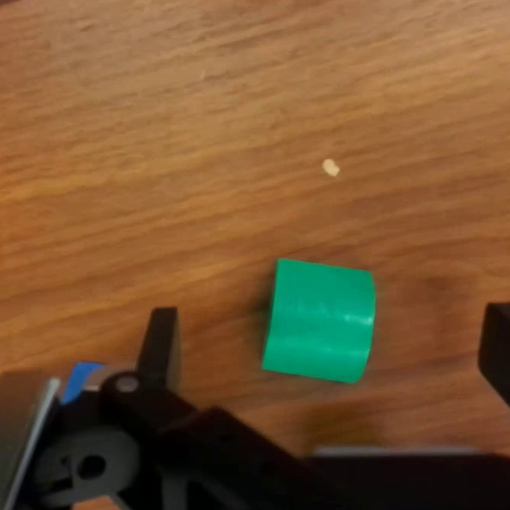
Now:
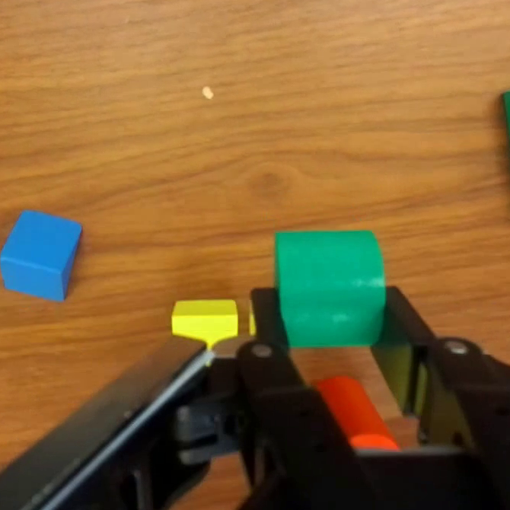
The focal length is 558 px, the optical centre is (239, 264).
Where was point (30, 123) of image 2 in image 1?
[76, 239]
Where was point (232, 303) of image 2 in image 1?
hidden
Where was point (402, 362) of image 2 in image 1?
on the gripper
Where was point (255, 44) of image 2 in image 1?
[399, 88]
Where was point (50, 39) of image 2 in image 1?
[95, 116]
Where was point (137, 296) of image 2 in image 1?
hidden
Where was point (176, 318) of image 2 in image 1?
out of view
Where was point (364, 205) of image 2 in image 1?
out of view
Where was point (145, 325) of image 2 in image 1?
hidden
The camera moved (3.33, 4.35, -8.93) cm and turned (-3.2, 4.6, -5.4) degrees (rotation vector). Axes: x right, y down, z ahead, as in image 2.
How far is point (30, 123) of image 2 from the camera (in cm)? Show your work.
Match in image 1: (76, 239)
Lens distortion: small
With the camera's turn undone = (76, 239) rotated by (3.2, -4.6, 5.4) degrees = (30, 189)
Disparity in y = 189 - 123 = 66 px
Pixels from centre = 189 - 264 = -75 px
Depth = (focal length * move down - pixels from centre * move ahead) / disparity = (558 * 4.35 - (-75) * (-8.93)) / 66 = (2427.3 - 669.75) / 66 = 1757.55 / 66 = 26.6 cm
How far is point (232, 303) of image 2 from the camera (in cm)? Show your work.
Match in image 1: hidden, so can't triangulate
Depth by eye ≈ 27.8 cm
